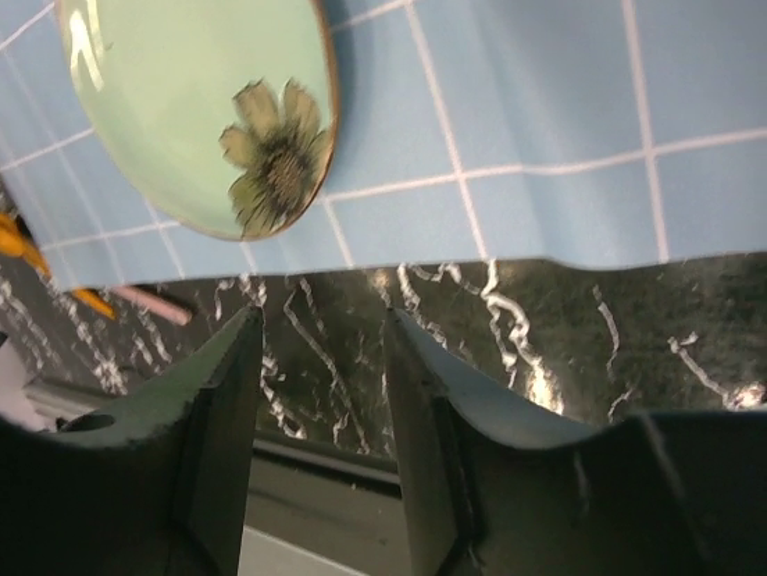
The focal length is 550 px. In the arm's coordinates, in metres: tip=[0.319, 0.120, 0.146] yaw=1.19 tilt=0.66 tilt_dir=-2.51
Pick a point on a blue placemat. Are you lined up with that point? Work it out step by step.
Blue placemat: at (555, 68)
Where the gripper would land if lowered straight down: (488, 161)
Gap right in the picture ≈ 0.021 m
Gap up in the picture ≈ 0.044 m
Picture right, in the arm's axes = (cos(yaw), sin(yaw)) = (cos(1.19), sin(1.19)) = (0.372, 0.928)
Picture up, in the arm's axes = (-sin(yaw), cos(yaw)) = (-0.928, 0.372)
Move = gap right * picture right + gap up * picture up = 0.021 * (0.372, 0.928) + 0.044 * (-0.928, 0.372) = (-0.033, 0.036) m
Target = tip + move = (0.319, 0.120) + (-0.033, 0.036) = (0.286, 0.156) m
Distance to move = sqrt((-0.033)^2 + 0.036^2) = 0.049 m
Lined up (within 0.02 m)? 0.049 >= 0.02, so no
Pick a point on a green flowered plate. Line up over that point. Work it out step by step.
Green flowered plate: at (198, 43)
Where the gripper would land if lowered straight down: (488, 161)
Gap right in the picture ≈ -0.163 m
Gap up in the picture ≈ 0.037 m
Picture right, in the arm's axes = (cos(yaw), sin(yaw)) = (cos(1.19), sin(1.19)) = (0.372, 0.928)
Picture up, in the arm's axes = (-sin(yaw), cos(yaw)) = (-0.928, 0.372)
Move = gap right * picture right + gap up * picture up = -0.163 * (0.372, 0.928) + 0.037 * (-0.928, 0.372) = (-0.095, -0.138) m
Target = tip + move = (0.319, 0.120) + (-0.095, -0.138) = (0.224, -0.018) m
Distance to move = sqrt((-0.095)^2 + (-0.138)^2) = 0.168 m
Lined up to begin with (within 0.02 m)? 0.168 >= 0.02, so no
